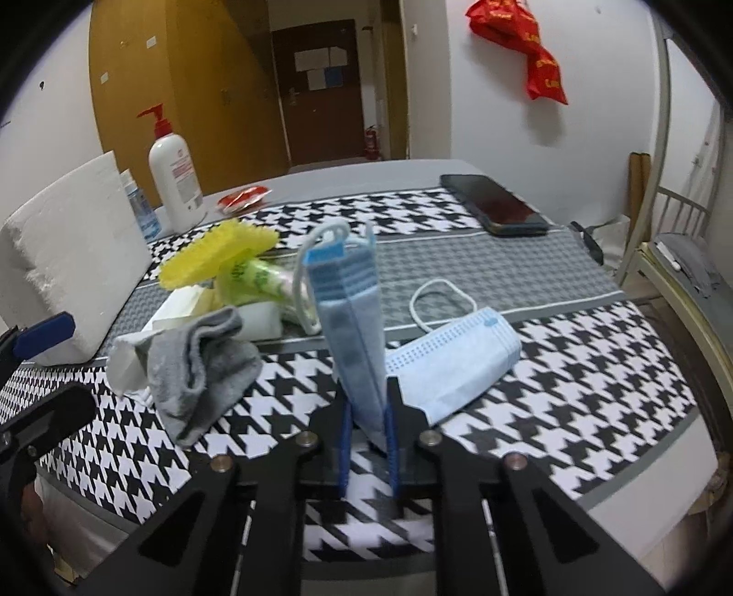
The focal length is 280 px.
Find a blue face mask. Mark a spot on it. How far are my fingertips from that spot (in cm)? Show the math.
Where the fingertips would meet: pixel (369, 389), depth ≈ 12.9 cm
Blue face mask: pixel (342, 276), depth ≈ 7.4 cm
Ahead = object depth − fingertip depth = 7.4 − 12.9 = -5.5 cm
Right of the fingertips ≈ -0.8 cm
Down from the fingertips ≈ -4.6 cm
Total distance = √(ahead² + right² + down²) = √((-5.5)² + (-0.8)² + (-4.6)²) = 7.2 cm
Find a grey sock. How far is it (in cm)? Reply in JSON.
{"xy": [199, 371], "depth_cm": 11.6}
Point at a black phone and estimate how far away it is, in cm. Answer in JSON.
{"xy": [502, 214], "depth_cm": 25.4}
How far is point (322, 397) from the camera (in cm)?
14.1
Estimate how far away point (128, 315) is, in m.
0.21
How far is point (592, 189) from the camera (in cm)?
116.4
